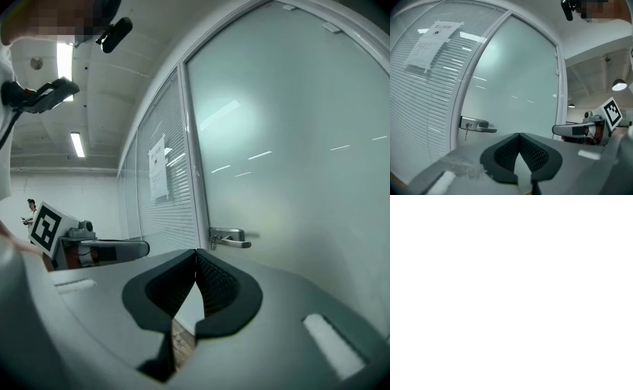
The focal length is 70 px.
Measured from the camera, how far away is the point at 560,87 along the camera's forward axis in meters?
0.704

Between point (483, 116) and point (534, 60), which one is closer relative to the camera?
point (483, 116)

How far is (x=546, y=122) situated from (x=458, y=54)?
892 millimetres

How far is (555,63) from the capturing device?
0.754m

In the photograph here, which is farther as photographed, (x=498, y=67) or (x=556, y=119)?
(x=556, y=119)

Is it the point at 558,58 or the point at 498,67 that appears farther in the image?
the point at 558,58

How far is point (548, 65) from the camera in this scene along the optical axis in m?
0.690

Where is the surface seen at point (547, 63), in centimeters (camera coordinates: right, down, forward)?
(42.4, -40.0, 68.6)

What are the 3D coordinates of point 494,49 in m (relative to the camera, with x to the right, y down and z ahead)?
(-0.131, -0.368, 0.452)

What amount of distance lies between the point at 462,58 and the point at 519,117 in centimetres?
54.4

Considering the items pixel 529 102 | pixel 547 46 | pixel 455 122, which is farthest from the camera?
pixel 547 46

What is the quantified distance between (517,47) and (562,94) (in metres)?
0.725

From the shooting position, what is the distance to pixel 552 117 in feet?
2.103

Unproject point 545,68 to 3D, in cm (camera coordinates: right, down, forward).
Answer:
(37.9, -32.1, 66.3)

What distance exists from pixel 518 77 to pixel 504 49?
0.845 feet

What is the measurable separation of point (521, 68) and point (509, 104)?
314 millimetres

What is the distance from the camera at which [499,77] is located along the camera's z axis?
0.456 m

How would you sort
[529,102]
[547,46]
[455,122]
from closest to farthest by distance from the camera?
[455,122]
[529,102]
[547,46]

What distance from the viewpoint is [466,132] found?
1.113 feet

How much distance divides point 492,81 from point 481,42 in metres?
0.288

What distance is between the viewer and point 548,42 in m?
0.772

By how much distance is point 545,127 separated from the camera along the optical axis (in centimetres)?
59.2

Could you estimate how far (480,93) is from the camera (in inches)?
15.76
